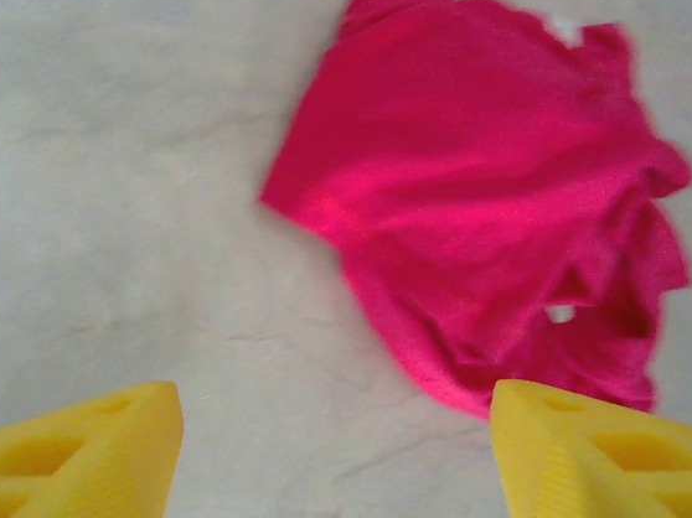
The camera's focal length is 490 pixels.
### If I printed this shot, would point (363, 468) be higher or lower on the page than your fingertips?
Point (363, 468) is lower in the shot.

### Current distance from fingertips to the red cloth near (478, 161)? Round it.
The red cloth near (478, 161) is 7 inches away.

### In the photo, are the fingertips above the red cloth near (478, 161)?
No.

